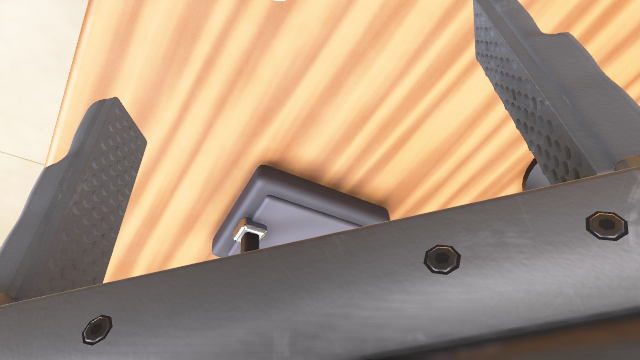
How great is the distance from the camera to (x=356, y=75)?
420 millimetres

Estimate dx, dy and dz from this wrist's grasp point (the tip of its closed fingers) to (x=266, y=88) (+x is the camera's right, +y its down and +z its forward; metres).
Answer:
(-0.039, -0.048, 0.270)

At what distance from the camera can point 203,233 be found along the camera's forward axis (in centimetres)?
53.9

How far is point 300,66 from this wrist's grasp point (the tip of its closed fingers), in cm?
26.6

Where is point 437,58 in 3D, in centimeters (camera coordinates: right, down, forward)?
(10.2, -10.5, 41.6)

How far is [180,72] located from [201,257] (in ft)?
0.807

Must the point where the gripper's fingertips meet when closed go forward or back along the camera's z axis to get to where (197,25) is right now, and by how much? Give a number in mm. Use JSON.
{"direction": "forward", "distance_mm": 226}

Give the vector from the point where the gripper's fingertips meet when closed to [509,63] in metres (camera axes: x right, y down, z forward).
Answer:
(0.054, 0.004, -0.034)

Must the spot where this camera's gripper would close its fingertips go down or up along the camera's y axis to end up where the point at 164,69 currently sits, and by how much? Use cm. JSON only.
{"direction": "up", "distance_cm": 5.9}

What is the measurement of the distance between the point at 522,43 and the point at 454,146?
0.382 metres

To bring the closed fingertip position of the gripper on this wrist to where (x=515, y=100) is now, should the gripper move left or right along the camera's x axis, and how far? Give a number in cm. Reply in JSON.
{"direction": "right", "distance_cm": 5.6}

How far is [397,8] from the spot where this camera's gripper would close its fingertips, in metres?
0.263

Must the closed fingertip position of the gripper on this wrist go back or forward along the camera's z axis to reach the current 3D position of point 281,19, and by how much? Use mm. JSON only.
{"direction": "forward", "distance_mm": 229}

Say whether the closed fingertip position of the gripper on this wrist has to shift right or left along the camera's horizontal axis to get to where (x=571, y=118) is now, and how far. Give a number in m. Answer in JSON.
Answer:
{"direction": "right", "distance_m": 0.057}

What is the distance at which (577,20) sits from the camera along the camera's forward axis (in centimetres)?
40.4

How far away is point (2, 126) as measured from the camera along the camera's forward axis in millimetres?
1321

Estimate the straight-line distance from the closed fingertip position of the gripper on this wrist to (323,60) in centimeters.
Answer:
26.6

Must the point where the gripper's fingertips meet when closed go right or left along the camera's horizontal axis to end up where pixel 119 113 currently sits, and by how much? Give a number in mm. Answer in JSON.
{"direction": "left", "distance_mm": 55}

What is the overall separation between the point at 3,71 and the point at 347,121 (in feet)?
3.751

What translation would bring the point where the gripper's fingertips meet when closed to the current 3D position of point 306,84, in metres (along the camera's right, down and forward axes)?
(-0.004, -0.051, 0.271)
